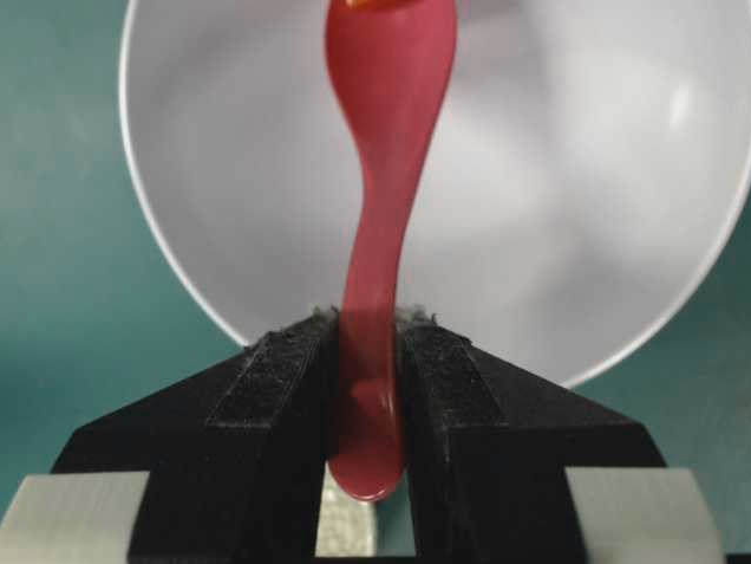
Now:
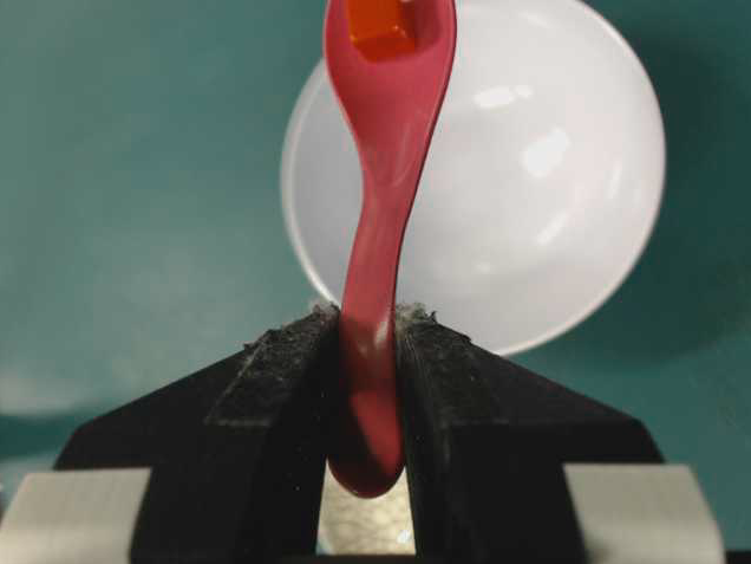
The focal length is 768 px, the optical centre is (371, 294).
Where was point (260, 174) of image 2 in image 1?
[95, 28]
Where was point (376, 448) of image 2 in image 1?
moved
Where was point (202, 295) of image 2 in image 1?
[36, 207]
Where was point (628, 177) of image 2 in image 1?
[679, 128]
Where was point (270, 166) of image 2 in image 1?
[110, 16]
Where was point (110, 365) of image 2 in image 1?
out of view
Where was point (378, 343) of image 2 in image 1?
moved
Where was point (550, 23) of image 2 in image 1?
out of view
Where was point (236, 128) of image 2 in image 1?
out of view
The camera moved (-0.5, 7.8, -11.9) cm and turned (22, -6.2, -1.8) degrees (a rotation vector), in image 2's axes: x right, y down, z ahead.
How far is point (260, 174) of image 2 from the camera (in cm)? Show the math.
In image 1: (95, 28)
Lens distortion: small
With the camera's turn undone = (95, 28) rotated by (-22, 6.2, 1.8) degrees = (202, 330)
Disparity in y = 330 - 174 = 156 px
Pixels from centre = 330 - 294 = 36 px
Depth = (focal length · move down - pixels from centre · move ahead) / disparity = (768 · 7.8 - 36 · (-11.9)) / 156 = (5990.4 - (-428.4)) / 156 = 6418.8 / 156 = 41.1 cm
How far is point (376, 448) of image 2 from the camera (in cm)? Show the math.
In image 1: it moved, so can't triangulate
Estimated depth ≈ 15.5 cm
